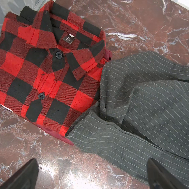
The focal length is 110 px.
1. side-to-side offset of the pinstriped shirt near (167, 108) from fingertips
Give it in centimetres. No need to be exact.
right by 20 cm
2. In image terms, is the plaid shirt near (35, 73) left of the end effector? (Y/N)
Y
3. If the gripper moves 30 cm in the direction it points, is it still short of the pinstriped shirt near (167, 108), or not? (Y/N)
N
